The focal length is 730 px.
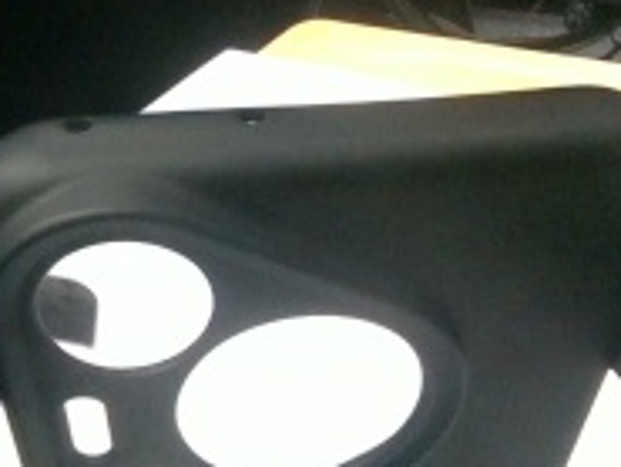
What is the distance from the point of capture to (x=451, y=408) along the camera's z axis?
9.2 cm

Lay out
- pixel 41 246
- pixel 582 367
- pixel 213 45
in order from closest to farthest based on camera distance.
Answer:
pixel 41 246 < pixel 582 367 < pixel 213 45

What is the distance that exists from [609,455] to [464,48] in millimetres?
366

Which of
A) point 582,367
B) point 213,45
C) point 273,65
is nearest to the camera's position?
point 582,367

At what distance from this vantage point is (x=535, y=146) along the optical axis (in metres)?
0.078

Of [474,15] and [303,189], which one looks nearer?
[303,189]

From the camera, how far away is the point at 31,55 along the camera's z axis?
115.0 centimetres

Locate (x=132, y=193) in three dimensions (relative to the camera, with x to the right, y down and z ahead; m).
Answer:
(-0.018, -0.004, 0.072)

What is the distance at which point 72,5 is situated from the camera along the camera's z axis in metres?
1.185

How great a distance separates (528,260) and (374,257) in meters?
0.018

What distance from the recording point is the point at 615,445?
0.974 feet

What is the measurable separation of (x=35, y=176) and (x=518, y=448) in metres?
0.069

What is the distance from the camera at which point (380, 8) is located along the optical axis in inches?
63.39

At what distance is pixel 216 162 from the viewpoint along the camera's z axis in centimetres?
7.3

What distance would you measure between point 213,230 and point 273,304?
0.45 inches

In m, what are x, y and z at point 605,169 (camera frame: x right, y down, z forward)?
(0.031, -0.007, 0.080)

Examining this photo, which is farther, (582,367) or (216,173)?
(582,367)

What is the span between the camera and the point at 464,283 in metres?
0.084

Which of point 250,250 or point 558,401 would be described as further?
point 558,401

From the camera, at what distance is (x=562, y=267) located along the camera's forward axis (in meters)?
0.085

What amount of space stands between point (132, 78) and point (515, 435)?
1331mm

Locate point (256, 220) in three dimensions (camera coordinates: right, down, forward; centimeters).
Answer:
(-0.6, -0.1, 7.5)

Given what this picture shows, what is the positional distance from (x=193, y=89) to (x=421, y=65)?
18.7cm
